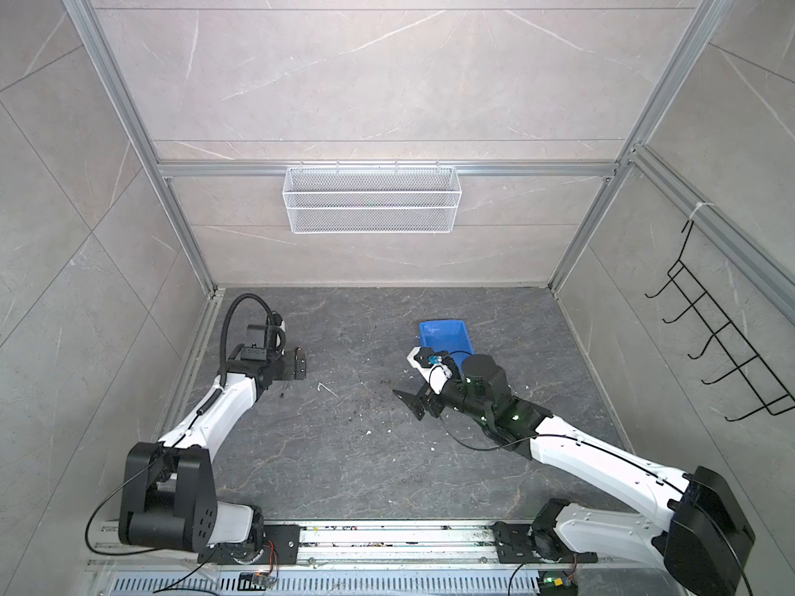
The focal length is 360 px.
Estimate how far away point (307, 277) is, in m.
1.261
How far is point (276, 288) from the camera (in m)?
1.240
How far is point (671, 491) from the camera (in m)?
0.433
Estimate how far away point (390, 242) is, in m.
1.142
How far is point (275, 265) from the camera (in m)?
1.209
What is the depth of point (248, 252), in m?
1.167
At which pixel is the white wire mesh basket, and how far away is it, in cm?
(396, 204), 90.1 cm
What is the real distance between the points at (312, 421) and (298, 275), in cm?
53.4
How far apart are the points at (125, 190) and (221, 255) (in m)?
0.354
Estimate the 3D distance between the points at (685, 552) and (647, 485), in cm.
7.1
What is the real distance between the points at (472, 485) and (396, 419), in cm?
23.1
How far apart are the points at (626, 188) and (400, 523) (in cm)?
101.4
